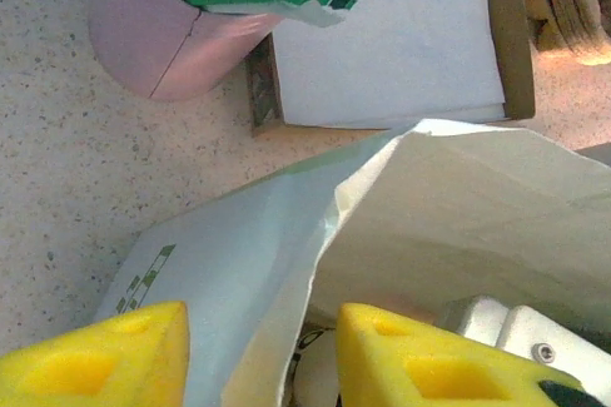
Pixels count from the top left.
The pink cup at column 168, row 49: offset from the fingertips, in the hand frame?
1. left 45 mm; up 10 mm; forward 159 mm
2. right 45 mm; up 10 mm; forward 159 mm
1
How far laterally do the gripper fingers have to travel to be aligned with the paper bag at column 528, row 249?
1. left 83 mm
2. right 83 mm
2
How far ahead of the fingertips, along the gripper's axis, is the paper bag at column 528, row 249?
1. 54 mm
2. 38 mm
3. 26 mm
1
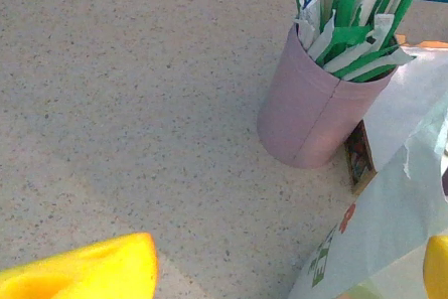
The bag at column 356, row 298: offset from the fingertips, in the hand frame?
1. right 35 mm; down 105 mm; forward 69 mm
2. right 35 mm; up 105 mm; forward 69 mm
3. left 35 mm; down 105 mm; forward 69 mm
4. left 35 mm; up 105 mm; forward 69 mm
1
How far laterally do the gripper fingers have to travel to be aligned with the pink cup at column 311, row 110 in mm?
right 19 mm
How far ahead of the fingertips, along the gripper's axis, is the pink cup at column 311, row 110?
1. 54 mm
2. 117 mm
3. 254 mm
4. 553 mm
3
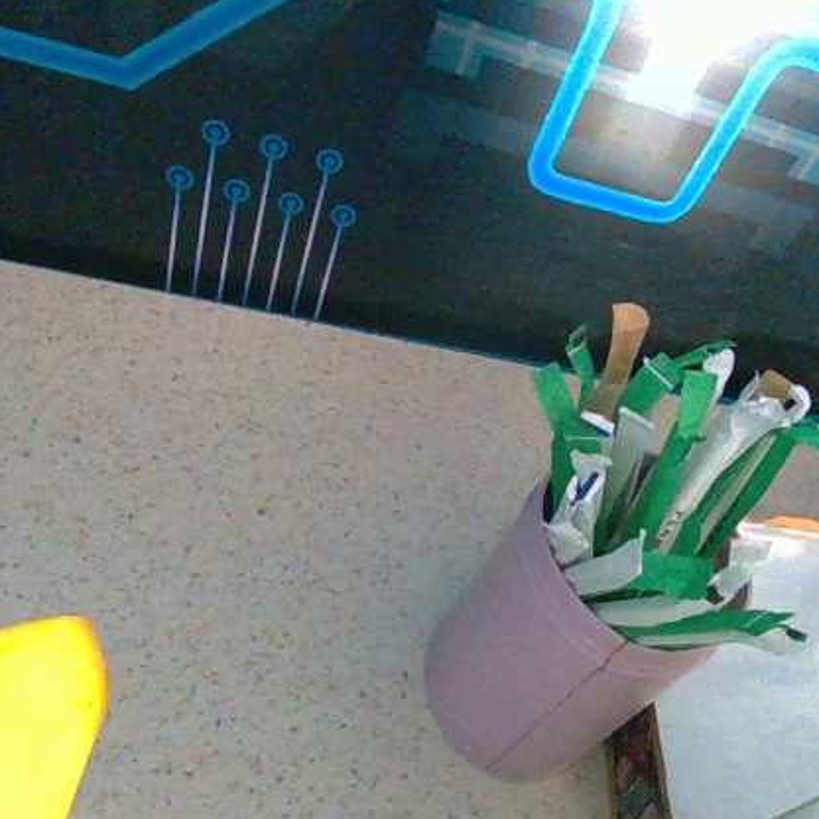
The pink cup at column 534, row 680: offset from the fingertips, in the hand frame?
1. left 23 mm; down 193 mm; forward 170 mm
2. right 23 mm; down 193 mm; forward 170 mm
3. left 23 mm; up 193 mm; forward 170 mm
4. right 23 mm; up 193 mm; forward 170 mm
2
